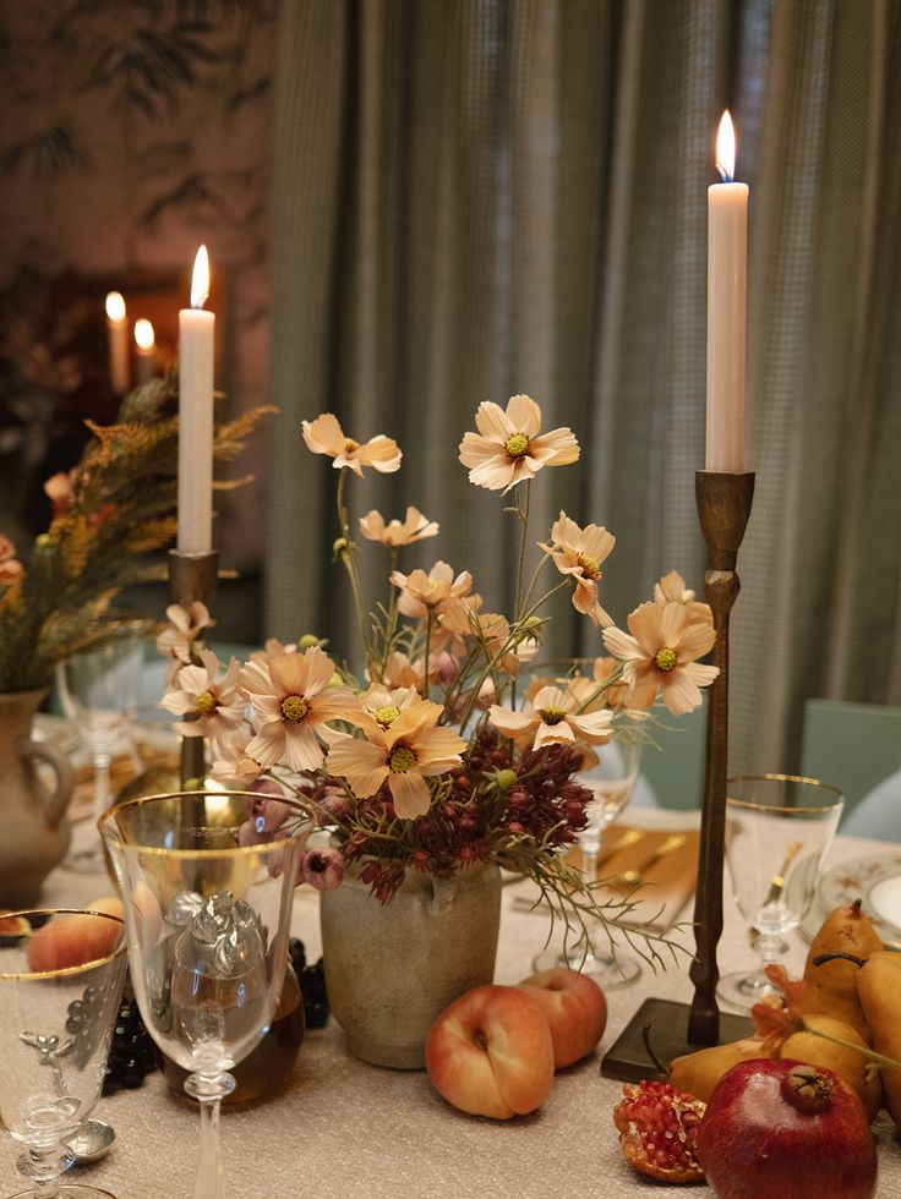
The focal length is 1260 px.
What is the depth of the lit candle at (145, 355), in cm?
311.4
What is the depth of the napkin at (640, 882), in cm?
122.1
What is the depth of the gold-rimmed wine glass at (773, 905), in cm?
87.1
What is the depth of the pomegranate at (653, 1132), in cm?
70.5
